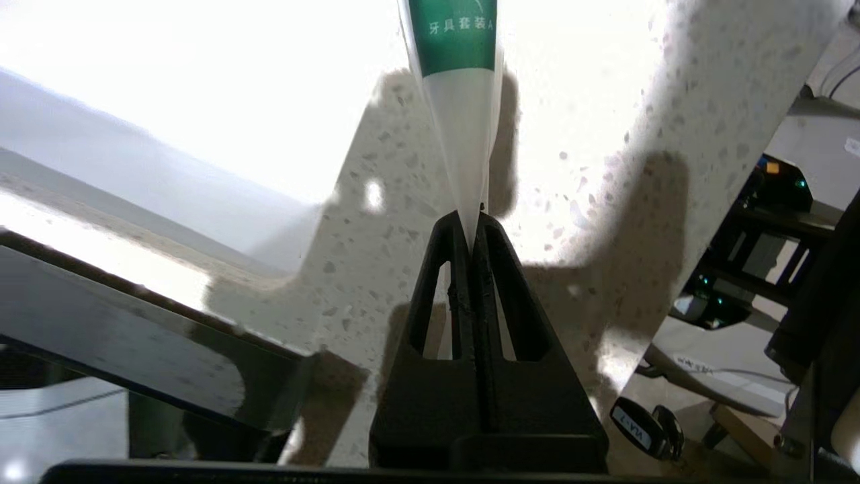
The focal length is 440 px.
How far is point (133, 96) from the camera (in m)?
0.14
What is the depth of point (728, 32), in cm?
13.8
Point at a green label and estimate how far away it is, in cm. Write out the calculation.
Location: (452, 22)
Edges: (415, 38), (495, 38)
Apparent size = 495 - 415 = 80 px
True size ≈ 2.0 cm
Distance = focal length · true size / apparent size = 440 · 2.0 / 80 = 11.0 cm
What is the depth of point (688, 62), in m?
0.14
